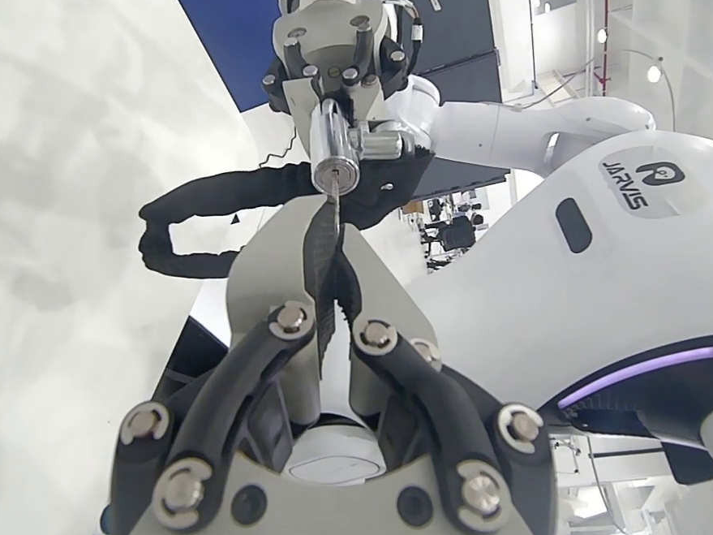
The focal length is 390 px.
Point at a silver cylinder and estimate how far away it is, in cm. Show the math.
Location: (332, 154)
Endpoints: (309, 149), (352, 145)
Size in the image = sqrt((352 - 309)**2 + (149 - 145)**2) = 43 px
True size ~ 1.9 cm
Distance from the camera = focal length * true size / size in the image = 390 * 1.9 / 43 = 17.2 cm
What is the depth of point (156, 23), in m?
0.504
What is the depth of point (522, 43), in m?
5.829
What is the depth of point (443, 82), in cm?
368.2
